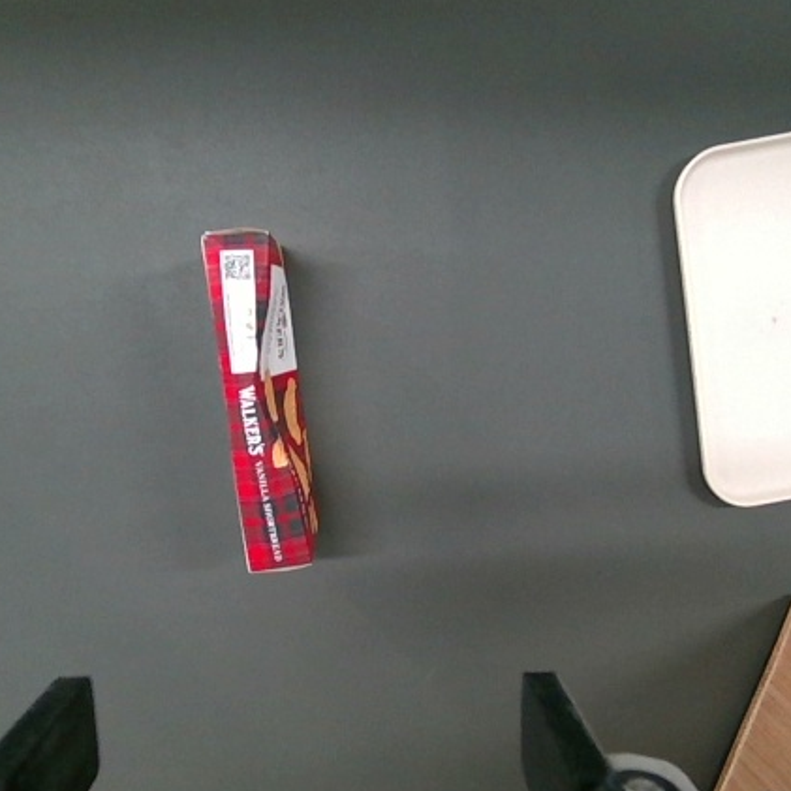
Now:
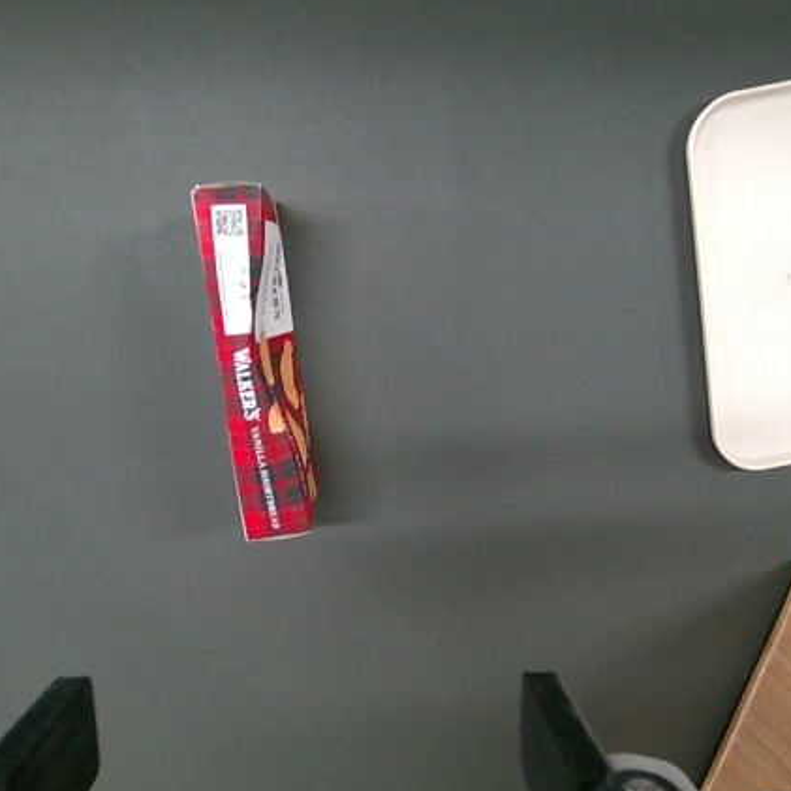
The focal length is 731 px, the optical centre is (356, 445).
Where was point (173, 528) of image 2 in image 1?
[178, 560]
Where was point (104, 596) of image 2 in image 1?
[108, 626]
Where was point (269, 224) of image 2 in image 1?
[275, 268]
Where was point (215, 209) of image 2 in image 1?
[223, 254]
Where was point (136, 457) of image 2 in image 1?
[142, 490]
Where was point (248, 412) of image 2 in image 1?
[253, 447]
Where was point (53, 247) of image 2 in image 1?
[67, 287]
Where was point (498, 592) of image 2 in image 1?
[496, 625]
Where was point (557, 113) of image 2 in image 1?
[550, 164]
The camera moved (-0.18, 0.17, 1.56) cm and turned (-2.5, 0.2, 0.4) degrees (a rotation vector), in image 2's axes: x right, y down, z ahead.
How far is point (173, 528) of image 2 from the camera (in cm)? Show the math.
Match in image 1: (178, 560)
Lens distortion: small
Without the rotation = (178, 560) rotated by (2.5, -0.2, -0.4) degrees = (177, 529)
Disparity in x = 177 - 173 = 4 px, too small to triangulate
Depth by eye ≈ 55.2 cm
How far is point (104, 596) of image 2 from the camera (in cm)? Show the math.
Match in image 1: (108, 626)
Lens distortion: small
Without the rotation = (108, 626) rotated by (2.5, -0.2, -0.4) degrees = (109, 594)
Disparity in x = 109 - 104 = 5 px, too small to triangulate
Depth by eye ≈ 56.3 cm
